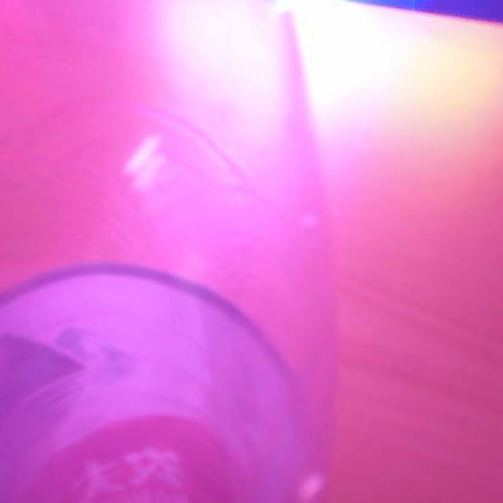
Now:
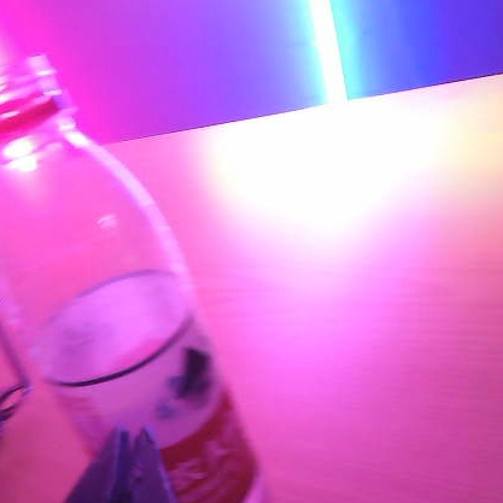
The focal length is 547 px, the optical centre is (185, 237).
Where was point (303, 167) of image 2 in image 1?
[326, 111]
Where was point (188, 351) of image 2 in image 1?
moved
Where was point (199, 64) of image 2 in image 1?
out of view
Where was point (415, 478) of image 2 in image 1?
out of view
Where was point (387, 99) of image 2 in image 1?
[441, 43]
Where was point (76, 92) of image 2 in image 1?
out of view
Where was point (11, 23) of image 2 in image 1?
out of view
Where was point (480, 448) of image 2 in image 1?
out of view
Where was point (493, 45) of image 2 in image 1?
out of view
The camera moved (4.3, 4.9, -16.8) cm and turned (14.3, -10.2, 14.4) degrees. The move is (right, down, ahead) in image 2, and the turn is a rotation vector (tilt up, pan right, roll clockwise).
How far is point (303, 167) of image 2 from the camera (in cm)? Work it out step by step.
Same point in image 1: (326, 111)
Lens distortion: small
With the camera's turn undone = (326, 111) rotated by (-14.3, 10.2, -14.4) degrees = (408, 201)
Disparity in x = 408 - 303 = 105 px
Pixels from centre = 408 - 185 = 223 px
Depth = (focal length * move right - pixels from centre * move ahead) / disparity = (547 * 4.3 - 223 * (-16.8)) / 105 = (2352.1 - (-3746.4)) / 105 = 6098.5 / 105 = 58.1 cm
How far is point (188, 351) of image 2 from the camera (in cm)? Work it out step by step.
Same point in image 1: it moved, so can't triangulate
Depth: about 19.4 cm
